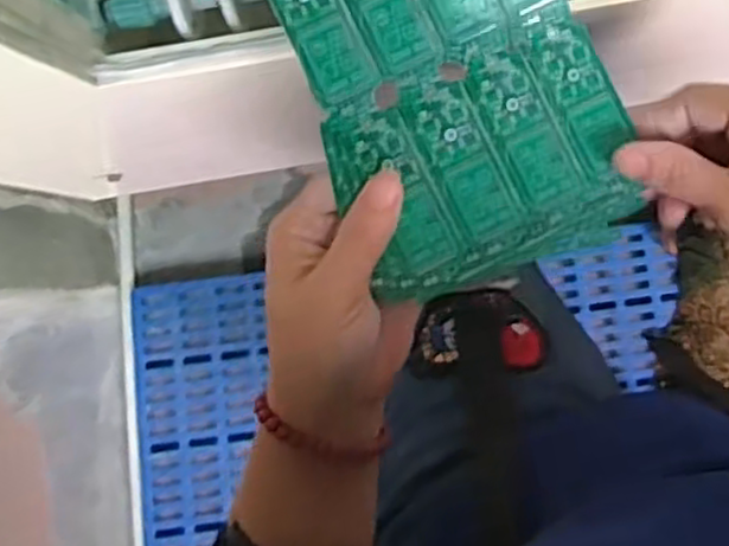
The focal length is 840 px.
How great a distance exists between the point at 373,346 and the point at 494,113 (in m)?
0.115

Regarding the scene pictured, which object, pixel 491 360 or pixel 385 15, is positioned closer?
pixel 385 15

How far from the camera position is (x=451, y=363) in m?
0.624

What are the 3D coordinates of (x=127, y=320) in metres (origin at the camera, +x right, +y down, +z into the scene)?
(-0.365, 0.064, 1.476)

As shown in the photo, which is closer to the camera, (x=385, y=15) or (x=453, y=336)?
(x=385, y=15)

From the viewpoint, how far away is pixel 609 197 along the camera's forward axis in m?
0.358

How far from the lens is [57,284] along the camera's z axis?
51.53 inches

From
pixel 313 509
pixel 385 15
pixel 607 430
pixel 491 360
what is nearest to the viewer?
pixel 385 15

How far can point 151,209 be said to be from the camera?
1.465 meters

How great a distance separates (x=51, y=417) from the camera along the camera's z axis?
1.528 m

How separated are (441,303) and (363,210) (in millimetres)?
316

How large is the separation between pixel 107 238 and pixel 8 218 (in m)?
0.277

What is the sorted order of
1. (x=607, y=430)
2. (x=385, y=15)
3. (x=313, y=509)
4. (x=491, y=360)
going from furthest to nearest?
(x=491, y=360) → (x=607, y=430) → (x=313, y=509) → (x=385, y=15)

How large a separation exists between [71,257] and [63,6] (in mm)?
972

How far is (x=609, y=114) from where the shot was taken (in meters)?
0.353

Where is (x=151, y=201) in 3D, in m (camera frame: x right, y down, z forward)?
(-0.338, -0.125, 1.469)

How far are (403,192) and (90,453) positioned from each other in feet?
4.089

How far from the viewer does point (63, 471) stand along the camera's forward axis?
151.9cm

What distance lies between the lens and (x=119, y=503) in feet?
4.812

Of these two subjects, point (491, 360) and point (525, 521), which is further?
point (491, 360)

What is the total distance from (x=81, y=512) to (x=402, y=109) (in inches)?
50.42

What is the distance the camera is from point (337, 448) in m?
0.410

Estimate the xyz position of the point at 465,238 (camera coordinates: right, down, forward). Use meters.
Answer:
(0.045, -0.015, 0.367)
